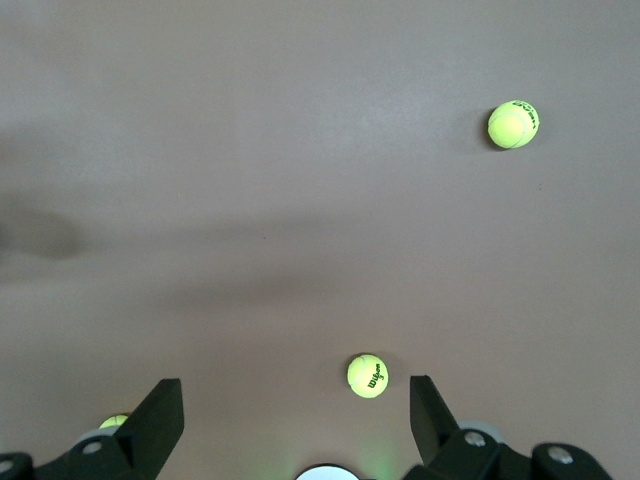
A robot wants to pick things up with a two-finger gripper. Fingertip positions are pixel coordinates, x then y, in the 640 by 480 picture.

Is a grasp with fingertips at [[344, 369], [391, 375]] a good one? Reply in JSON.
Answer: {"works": true}

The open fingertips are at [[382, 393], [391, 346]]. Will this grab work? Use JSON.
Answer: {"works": false, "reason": "slips"}

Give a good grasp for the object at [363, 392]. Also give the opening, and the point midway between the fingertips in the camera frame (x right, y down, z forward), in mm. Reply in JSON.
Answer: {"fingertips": [[342, 376], [392, 369]], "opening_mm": 86, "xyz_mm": [76, 224, 656]}

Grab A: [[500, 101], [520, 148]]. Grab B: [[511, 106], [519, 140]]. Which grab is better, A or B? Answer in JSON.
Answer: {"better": "A", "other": "too_narrow"}

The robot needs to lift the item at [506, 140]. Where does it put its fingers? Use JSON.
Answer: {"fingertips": [[508, 95], [513, 154]]}

